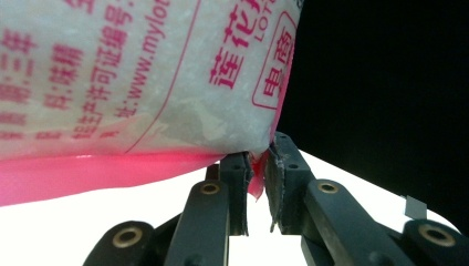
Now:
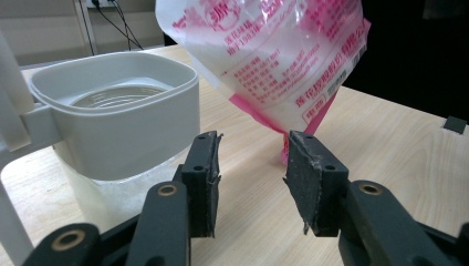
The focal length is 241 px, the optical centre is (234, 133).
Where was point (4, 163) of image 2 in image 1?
out of view
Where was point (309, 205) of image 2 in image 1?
on the gripper
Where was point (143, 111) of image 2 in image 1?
out of view
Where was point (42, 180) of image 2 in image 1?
out of view
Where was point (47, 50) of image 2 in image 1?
out of view
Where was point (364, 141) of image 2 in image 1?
hidden
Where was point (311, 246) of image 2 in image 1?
out of view
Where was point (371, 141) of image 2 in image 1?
hidden
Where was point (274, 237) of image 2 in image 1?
out of view
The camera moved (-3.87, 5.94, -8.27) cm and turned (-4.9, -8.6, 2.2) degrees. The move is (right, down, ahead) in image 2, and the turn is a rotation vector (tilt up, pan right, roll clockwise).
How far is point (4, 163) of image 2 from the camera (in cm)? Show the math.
Match in image 1: out of view, so can't triangulate
Depth ≈ 9.5 cm
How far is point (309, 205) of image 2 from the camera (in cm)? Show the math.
Match in image 1: it moves with the camera, so can't triangulate
Depth ≈ 8.2 cm
